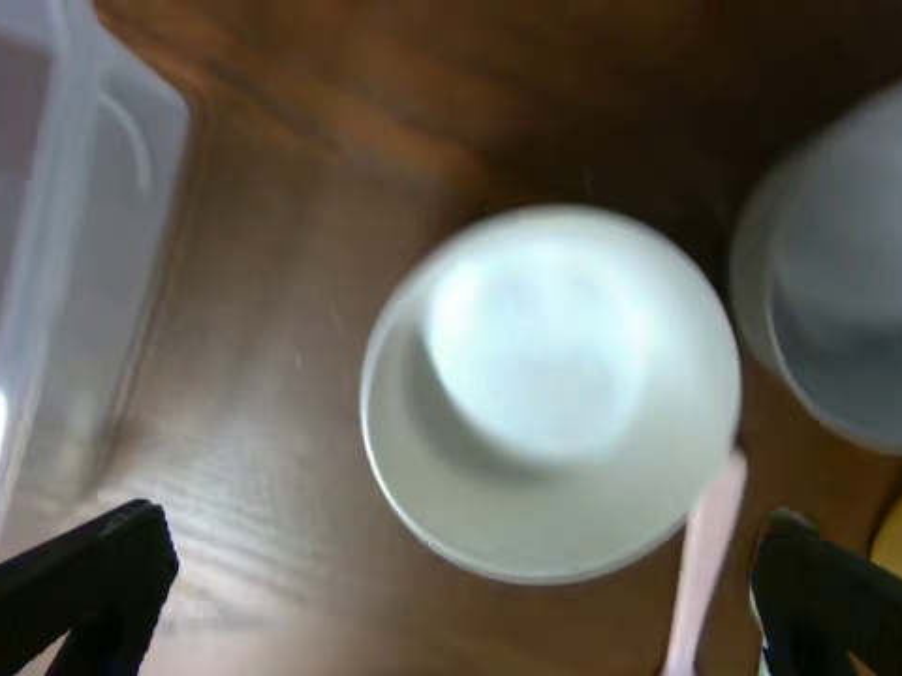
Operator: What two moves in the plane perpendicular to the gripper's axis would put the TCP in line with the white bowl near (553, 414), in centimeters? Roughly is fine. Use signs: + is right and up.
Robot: [4, -5]
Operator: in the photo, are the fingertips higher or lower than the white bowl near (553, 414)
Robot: lower
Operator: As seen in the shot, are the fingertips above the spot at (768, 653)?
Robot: yes
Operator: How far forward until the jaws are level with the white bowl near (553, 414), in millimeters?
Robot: 131
